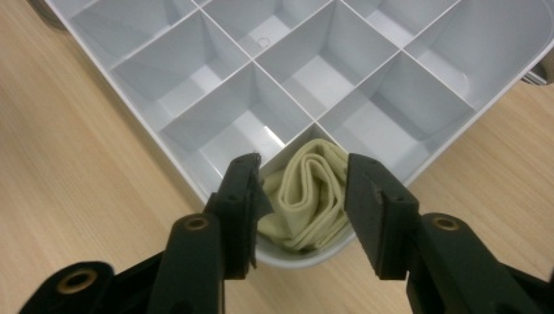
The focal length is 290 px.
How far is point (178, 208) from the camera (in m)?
0.224
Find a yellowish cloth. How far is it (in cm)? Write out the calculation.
Pixel: (305, 187)
Edge pixels: (303, 145), (303, 250)
Apparent size = 250 − 145 = 105 px
True size ≈ 6.0 cm
Depth = focal length × true size / apparent size = 290 × 6.0 / 105 = 16.6 cm
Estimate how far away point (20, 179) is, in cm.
24.0
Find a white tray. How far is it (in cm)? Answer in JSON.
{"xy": [243, 76], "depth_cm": 20.1}
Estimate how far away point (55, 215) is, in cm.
22.9
